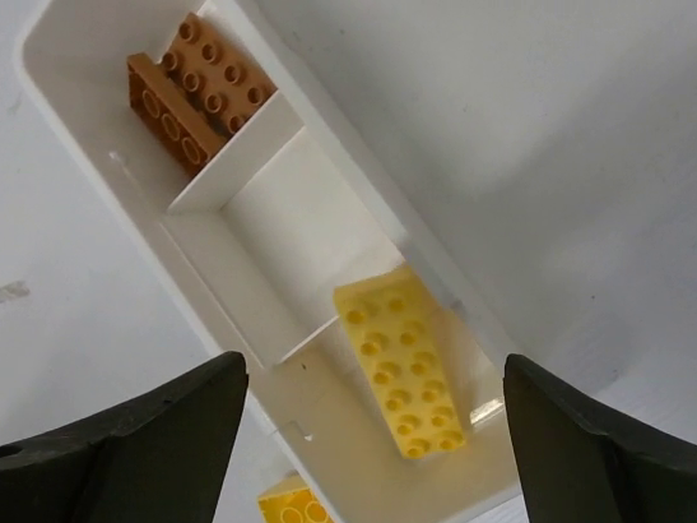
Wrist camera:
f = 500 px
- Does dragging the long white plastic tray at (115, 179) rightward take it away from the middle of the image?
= no
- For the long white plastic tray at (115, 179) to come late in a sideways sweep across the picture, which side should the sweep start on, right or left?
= right
